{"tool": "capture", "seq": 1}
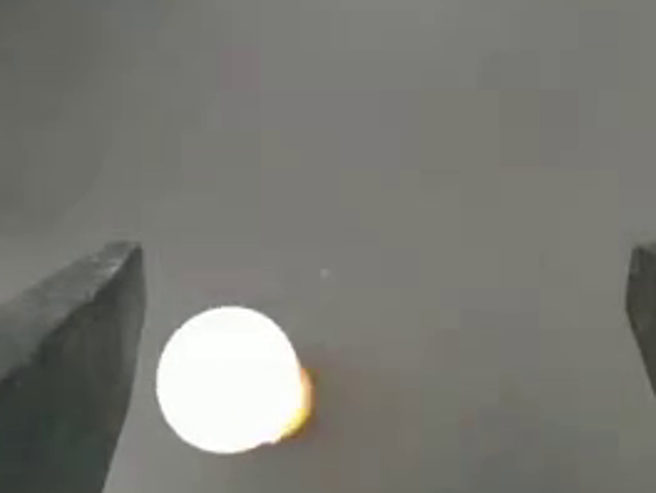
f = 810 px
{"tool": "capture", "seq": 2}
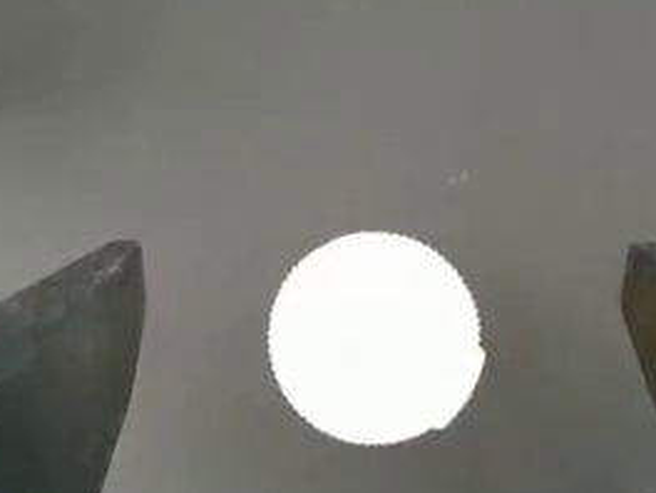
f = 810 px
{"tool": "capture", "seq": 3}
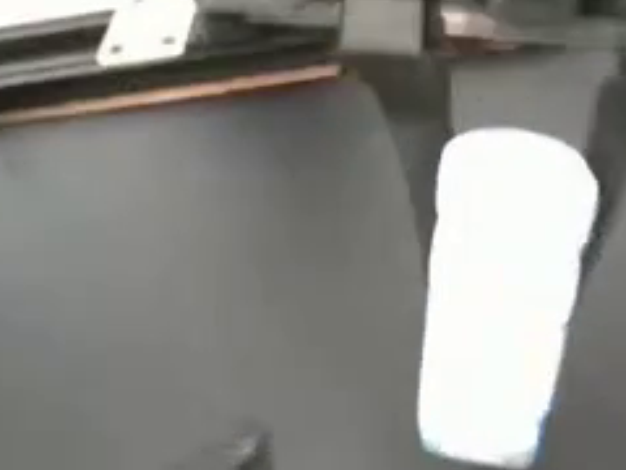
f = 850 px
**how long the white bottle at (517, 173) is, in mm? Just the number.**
94

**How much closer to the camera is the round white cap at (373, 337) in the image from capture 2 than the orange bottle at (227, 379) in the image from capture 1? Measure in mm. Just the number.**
49

